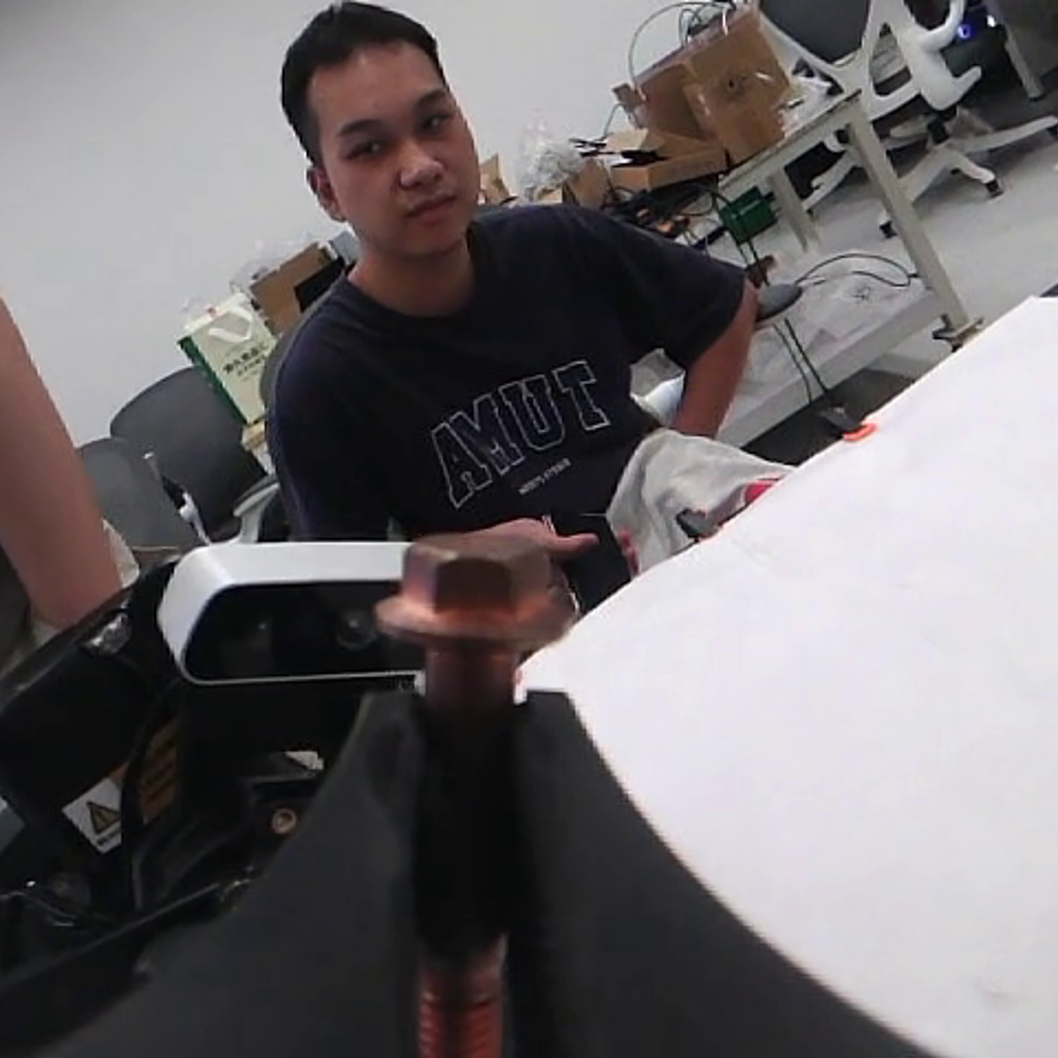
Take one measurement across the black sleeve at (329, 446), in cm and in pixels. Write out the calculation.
Physical size ≈ 10.1 cm
Edges: (273, 466), (360, 435)
Apparent size = √((360 − 273)² + (466 − 435)²) = 92 px
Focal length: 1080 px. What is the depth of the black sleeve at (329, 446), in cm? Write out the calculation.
Depth = focal length × physical size / apparent size = 1080 × 10.1 / 92 = 118.6 cm
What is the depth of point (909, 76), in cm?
298.2
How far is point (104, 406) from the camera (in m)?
3.601
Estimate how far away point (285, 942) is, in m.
0.072
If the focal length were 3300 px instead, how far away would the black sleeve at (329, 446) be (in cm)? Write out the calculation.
Depth = focal length × physical size / apparent size = 3300 × 10.1 / 92 = 362.3 cm
